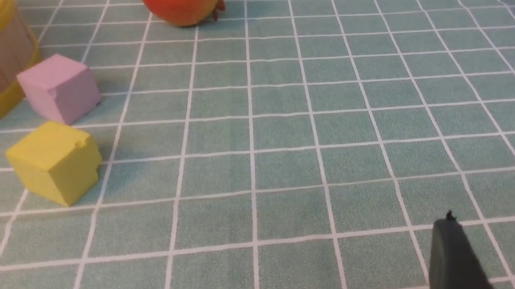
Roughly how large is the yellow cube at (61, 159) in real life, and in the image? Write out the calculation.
Real span ≈ 5.3 cm
Endpoints: (25, 187), (92, 137)
Span in the image = √((92 - 25)² + (187 - 137)²) = 84 px
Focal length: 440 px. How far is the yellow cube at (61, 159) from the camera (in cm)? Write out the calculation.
Distance from the camera = focal length · real span / span in the image = 440 · 5.3 / 84 = 27.8 cm
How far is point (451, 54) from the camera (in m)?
0.429
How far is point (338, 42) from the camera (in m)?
0.438
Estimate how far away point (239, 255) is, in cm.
26.0
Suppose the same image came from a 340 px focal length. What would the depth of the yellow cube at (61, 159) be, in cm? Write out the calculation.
Distance from the camera = focal length · real span / span in the image = 340 · 5.3 / 84 = 21.5 cm
